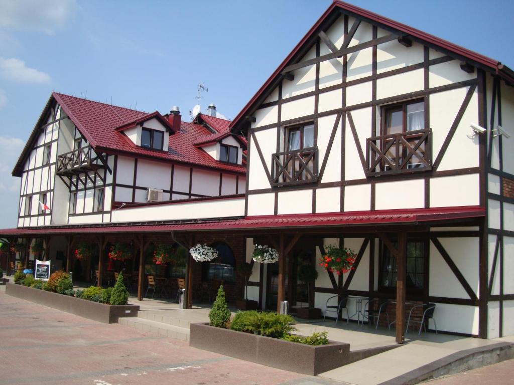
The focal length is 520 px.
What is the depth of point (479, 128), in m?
10.898
